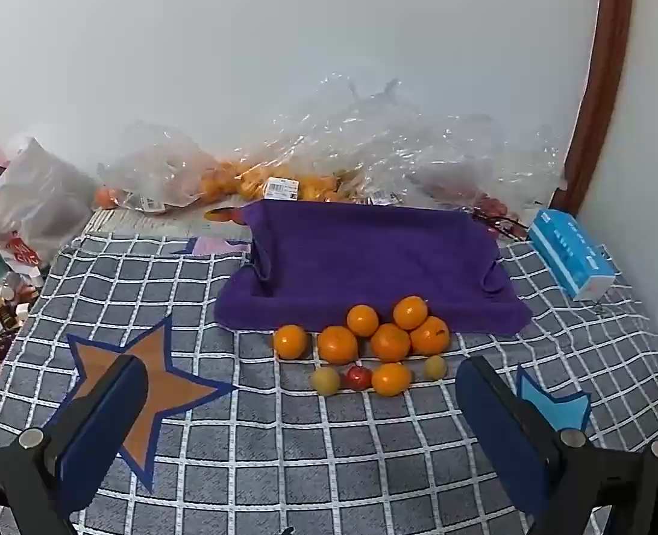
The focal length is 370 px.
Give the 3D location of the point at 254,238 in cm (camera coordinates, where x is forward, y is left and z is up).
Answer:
(45.7, 9.3, 3.6)

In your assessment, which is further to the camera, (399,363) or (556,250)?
(556,250)

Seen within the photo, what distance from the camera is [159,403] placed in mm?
303

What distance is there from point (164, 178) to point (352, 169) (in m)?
0.303

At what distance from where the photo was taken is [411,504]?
0.259 meters

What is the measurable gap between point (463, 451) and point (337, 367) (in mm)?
153

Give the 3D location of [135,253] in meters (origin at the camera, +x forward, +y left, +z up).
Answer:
(0.458, 0.263, 0.017)

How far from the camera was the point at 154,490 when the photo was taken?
239 mm

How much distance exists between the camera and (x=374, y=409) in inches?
13.10

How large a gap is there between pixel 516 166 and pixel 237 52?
1.773ft

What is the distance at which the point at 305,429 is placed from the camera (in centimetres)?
30.6

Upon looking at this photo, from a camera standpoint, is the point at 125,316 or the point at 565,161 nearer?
the point at 125,316

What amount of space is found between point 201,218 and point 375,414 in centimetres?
38.6

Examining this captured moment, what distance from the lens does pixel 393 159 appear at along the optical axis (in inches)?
21.94

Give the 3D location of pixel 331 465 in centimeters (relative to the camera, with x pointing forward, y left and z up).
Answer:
(27.9, -0.4, -16.6)

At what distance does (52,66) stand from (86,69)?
78 mm

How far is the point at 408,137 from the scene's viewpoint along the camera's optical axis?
54.0 cm

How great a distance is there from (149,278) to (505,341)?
448 millimetres

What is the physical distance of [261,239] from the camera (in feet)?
1.530

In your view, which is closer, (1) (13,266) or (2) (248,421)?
(2) (248,421)

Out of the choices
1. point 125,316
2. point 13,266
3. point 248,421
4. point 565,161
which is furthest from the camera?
point 565,161

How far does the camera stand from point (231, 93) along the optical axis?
1.839 ft

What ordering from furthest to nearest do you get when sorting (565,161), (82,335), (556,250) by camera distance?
(565,161)
(556,250)
(82,335)
